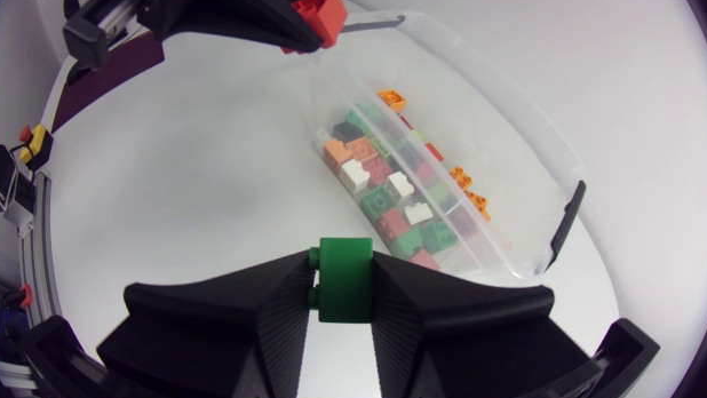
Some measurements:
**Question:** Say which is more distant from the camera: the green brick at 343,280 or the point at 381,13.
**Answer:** the point at 381,13

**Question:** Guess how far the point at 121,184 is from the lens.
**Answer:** approx. 0.266 m

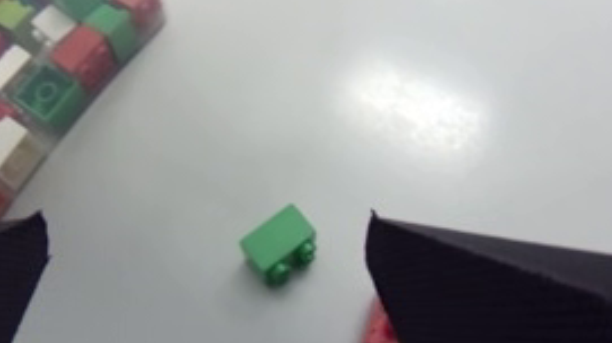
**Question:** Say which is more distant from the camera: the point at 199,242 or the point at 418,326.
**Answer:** the point at 199,242

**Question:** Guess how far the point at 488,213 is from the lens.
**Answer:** approx. 0.275 m

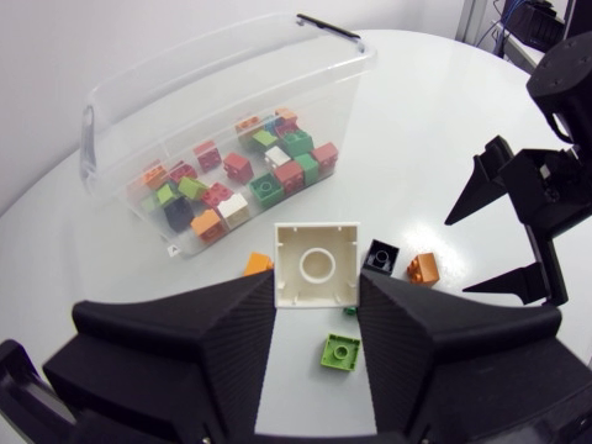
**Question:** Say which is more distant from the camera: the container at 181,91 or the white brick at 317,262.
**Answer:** the container

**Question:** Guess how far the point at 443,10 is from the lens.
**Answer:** approx. 0.783 m

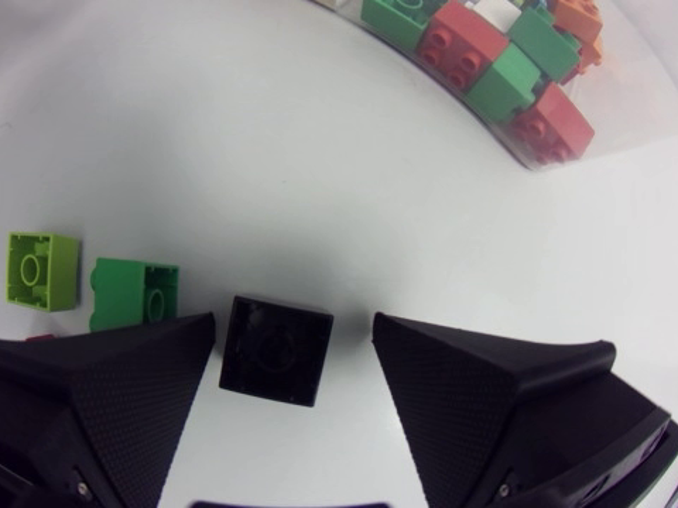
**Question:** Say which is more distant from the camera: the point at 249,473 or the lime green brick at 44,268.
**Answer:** the point at 249,473

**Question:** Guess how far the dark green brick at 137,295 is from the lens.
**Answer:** approx. 0.083 m

